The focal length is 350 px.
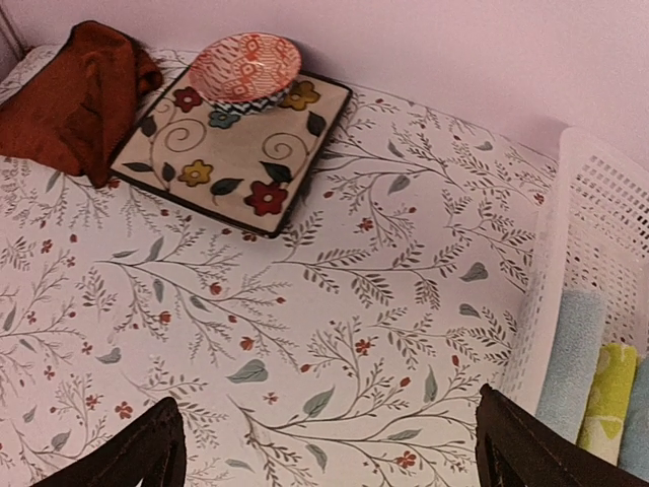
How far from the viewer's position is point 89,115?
340 millimetres

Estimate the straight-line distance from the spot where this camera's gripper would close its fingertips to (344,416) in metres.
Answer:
0.185

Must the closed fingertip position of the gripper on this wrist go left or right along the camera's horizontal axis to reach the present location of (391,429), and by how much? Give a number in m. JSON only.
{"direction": "right", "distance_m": 0.053}

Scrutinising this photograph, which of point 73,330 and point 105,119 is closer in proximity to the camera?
point 73,330

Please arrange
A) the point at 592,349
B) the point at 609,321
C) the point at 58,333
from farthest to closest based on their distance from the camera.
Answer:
the point at 609,321 > the point at 58,333 > the point at 592,349

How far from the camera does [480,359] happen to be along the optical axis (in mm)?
279

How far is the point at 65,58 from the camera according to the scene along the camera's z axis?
40.9 cm

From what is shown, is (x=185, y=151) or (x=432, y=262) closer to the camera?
(x=432, y=262)

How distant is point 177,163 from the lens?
1.074 ft

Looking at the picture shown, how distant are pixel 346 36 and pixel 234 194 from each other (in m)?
0.217

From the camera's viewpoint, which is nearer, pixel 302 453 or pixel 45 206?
pixel 302 453

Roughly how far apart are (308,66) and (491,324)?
0.359m

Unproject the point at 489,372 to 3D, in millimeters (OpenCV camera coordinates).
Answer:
(148, 119, 274)

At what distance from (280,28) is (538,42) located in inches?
11.38

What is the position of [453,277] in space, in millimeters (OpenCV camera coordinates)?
(120, 34, 309)

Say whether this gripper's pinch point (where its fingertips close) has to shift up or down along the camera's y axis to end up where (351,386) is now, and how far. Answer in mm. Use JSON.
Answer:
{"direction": "down", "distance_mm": 66}

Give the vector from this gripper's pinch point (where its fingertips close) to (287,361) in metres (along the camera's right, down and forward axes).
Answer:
(-0.033, 0.046, 0.177)

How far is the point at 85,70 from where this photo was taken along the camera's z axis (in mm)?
375

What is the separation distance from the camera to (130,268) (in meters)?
0.290

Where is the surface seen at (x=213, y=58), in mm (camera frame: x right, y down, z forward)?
(-126, -204, 335)

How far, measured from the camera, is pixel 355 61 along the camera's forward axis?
371 millimetres

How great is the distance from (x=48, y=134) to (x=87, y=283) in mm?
215

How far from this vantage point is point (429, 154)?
1.196ft

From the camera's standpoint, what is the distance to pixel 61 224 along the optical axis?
30.1 cm

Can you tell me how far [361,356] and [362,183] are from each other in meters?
0.168

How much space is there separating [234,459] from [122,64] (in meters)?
0.466

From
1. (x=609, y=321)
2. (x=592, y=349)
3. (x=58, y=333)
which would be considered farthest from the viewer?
(x=609, y=321)
